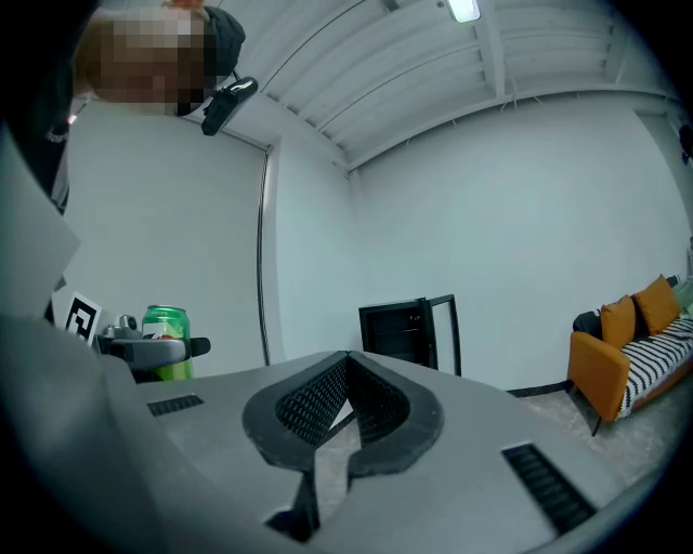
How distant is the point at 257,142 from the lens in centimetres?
118.1

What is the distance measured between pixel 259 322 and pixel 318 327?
0.430 metres

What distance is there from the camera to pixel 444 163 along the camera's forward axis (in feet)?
4.319

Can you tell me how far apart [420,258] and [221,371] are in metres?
1.814

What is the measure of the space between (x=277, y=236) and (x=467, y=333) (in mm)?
1680

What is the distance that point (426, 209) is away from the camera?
1.454 m

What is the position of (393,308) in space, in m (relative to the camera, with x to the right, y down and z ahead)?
(0.260, 0.199, 0.909)

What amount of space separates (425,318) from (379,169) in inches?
70.73

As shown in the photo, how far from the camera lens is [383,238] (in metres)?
1.723

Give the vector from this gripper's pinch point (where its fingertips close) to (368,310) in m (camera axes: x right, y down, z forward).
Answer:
(0.125, 0.155, 0.824)

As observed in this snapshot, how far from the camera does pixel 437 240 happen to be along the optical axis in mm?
1384

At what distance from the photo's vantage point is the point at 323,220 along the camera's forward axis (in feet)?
4.668

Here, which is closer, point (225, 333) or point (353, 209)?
point (225, 333)

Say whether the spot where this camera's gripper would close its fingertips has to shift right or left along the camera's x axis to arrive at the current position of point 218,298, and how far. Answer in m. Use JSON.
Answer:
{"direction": "left", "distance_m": 0.824}

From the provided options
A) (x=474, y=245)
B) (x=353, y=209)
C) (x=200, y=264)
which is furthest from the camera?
(x=353, y=209)

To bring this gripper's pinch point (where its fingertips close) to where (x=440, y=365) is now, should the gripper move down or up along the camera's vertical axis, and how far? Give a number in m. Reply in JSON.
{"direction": "down", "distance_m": 0.514}

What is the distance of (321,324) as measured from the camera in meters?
1.168

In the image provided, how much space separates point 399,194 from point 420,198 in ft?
0.827

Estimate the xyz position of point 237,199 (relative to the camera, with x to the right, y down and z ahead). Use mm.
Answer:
(-849, -574, 1053)

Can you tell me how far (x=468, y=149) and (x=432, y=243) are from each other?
1.046m

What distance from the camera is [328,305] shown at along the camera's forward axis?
1.271 meters

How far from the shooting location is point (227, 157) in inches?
39.01

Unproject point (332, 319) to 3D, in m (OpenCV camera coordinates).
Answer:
(-0.122, 0.363, 1.272)

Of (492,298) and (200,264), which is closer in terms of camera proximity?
(200,264)

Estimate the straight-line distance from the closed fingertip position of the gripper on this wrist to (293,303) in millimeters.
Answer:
994

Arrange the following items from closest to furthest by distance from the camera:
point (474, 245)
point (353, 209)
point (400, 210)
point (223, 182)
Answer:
point (223, 182), point (474, 245), point (400, 210), point (353, 209)

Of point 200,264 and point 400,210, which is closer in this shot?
point 200,264
